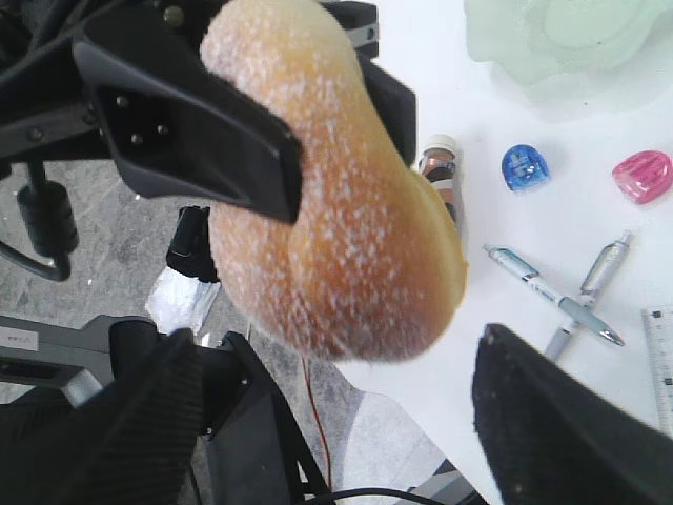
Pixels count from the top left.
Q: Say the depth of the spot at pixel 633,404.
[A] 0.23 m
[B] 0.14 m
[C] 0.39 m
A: [C]
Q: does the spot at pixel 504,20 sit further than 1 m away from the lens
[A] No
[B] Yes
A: [A]
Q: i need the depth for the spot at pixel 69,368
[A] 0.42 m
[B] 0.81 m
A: [A]
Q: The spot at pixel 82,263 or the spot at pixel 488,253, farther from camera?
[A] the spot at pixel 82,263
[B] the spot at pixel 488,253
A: [A]
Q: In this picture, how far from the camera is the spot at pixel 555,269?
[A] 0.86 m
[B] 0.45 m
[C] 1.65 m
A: [B]
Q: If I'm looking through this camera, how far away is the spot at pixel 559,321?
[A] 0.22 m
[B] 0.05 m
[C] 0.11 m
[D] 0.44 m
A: [D]
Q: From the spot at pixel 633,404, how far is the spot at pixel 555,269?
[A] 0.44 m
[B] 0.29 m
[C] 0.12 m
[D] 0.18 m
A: [C]
